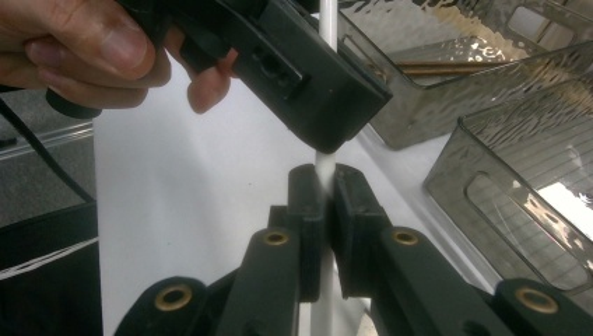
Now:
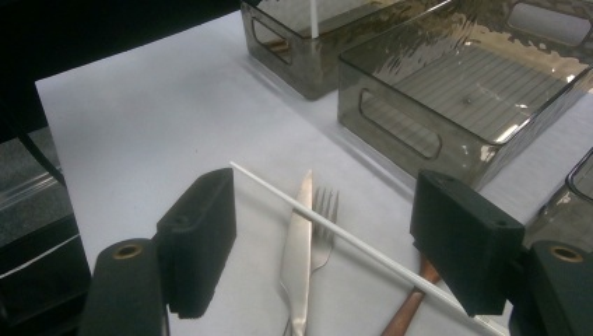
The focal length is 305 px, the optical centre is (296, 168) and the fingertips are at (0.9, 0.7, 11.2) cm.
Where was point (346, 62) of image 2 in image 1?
[467, 131]
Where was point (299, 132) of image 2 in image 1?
[377, 190]
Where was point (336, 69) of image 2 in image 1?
[435, 120]
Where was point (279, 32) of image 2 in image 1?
[369, 55]
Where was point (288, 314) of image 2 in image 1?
out of view
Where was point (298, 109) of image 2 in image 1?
[376, 158]
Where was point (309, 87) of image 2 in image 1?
[395, 133]
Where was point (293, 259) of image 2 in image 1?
out of view
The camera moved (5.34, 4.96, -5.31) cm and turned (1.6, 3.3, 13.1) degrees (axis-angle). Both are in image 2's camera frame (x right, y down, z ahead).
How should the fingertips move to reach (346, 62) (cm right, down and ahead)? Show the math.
Same point in image 1: (467, 131)
Lens distortion: small
Corrected for the turn = (467, 131) rotated by (-1.6, -3.3, -13.1) degrees = (433, 106)
Shift in x = 433 − 346 = 87 px
Pixels from centre = 433 − 296 = 137 px
Depth = (focal length × move right − pixels from centre × move ahead) ÷ shift = (305 × 5.34 − 137 × (-5.31)) ÷ 87 = (1628.7 − (-727.47)) ÷ 87 = 2356.17 ÷ 87 = 27.1 cm
Right of the camera = (x − centre x) × depth ÷ focal length = (346 − 296) × 27.1 ÷ 305 = 4.4 cm
Down from the camera = (y − centre y) × depth ÷ focal length = (62 − 168) × 27.1 ÷ 305 = -9.4 cm
Offset = (right, down, depth) − fingertips = (4.4, -9.4, 27.1) − (0.9, 0.7, 11.2) = (3.5, -10.1, 15.9) cm
Between the fingers? no
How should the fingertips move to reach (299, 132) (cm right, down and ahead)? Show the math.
Same point in image 1: (377, 190)
Lens distortion: small
Corrected for the turn = (377, 190) rotated by (-1.6, -3.3, -13.1) degrees = (362, 181)
Shift in x = 362 − 299 = 63 px
Pixels from centre = 362 − 296 = 66 px
Depth = (focal length × move right − pixels from centre × move ahead) ÷ shift = (305 × 5.34 − 66 × (-5.31)) ÷ 63 = (1628.7 − (-350.46)) ÷ 63 = 1979.16 ÷ 63 = 31.4 cm
Right of the camera = (x − centre x) × depth ÷ focal length = (299 − 296) × 31.4 ÷ 305 = 0.3 cm
Down from the camera = (y − centre y) × depth ÷ focal length = (132 − 168) × 31.4 ÷ 305 = -3.7 cm
Offset = (right, down, depth) − fingertips = (0.3, -3.7, 31.4) − (0.9, 0.7, 11.2) = (-0.6, -4.4, 20.2) cm
Between the fingers? no
